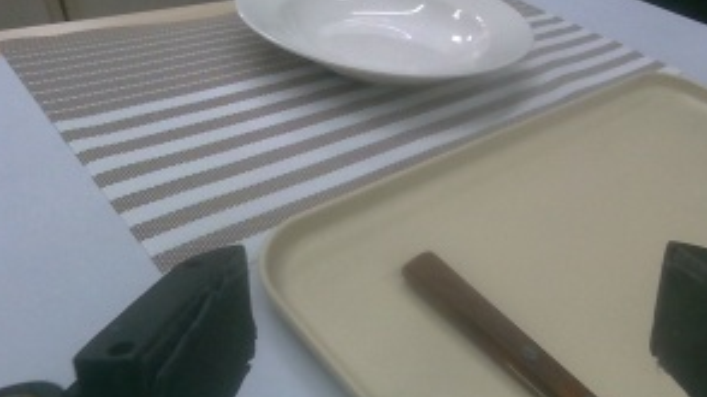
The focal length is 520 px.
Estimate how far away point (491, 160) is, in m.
0.30
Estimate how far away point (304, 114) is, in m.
0.32
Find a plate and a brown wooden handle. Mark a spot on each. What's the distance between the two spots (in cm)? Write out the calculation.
Plate: pixel (395, 25), depth ≈ 43.0 cm
Brown wooden handle: pixel (501, 340), depth ≈ 19.7 cm
Gap in the image plane ≈ 22.0 cm
Depth gap = 43.0 - 19.7 = 23.3 cm
Straight-line distance = √(gap in the image plane² + depth gap²) = √(22.0² + 23.3²) = 32.0 cm
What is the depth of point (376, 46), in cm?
39.7
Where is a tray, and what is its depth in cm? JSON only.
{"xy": [551, 208], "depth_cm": 27.9}
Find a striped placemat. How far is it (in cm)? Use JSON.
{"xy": [222, 135], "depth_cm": 29.4}
